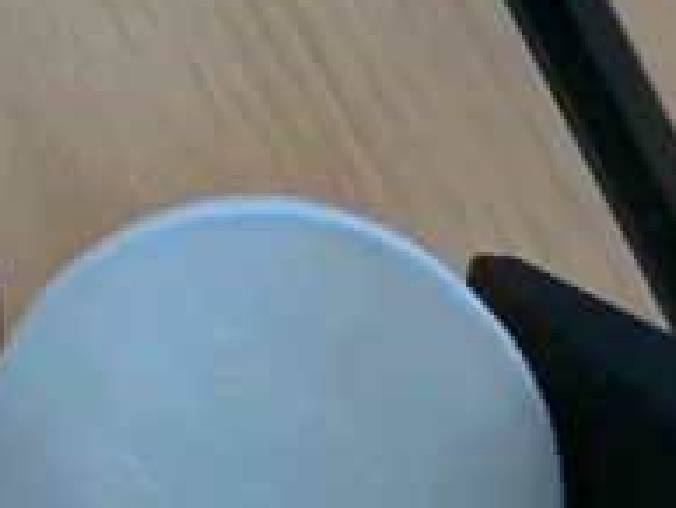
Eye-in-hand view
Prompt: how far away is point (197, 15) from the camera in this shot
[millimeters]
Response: Somewhere near 148 millimeters.

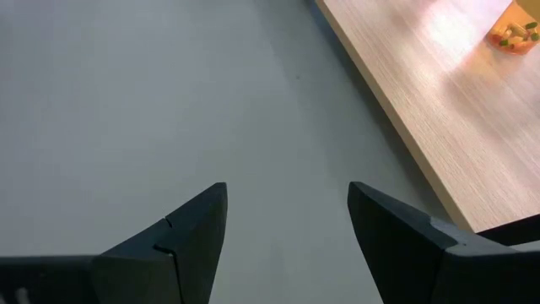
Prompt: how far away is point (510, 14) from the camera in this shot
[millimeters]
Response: Somewhere near 243 millimeters.

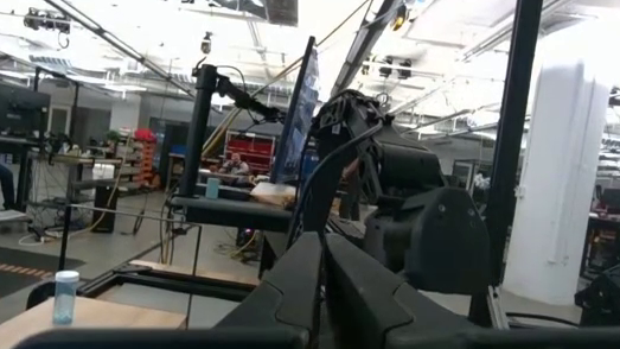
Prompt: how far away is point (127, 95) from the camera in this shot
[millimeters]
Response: Somewhere near 4660 millimeters.

